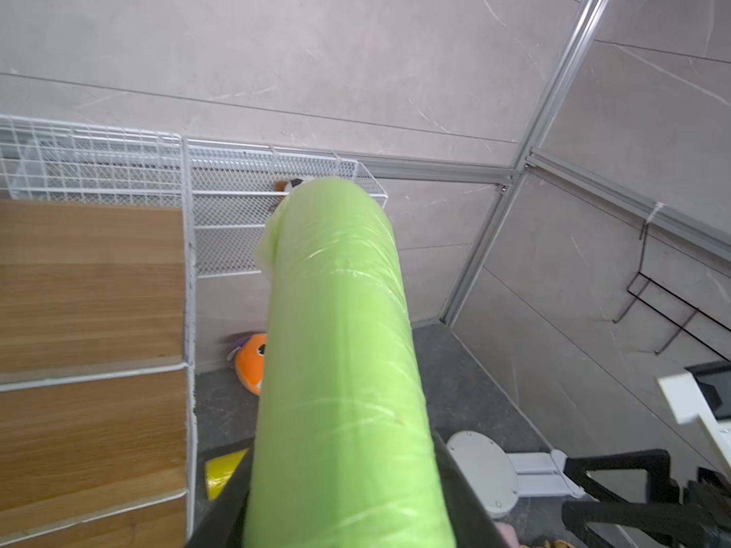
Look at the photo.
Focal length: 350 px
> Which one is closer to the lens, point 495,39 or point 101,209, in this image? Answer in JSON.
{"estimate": "point 101,209"}
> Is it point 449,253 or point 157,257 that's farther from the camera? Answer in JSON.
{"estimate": "point 449,253"}
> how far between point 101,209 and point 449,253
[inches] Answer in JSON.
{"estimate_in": 29.7}
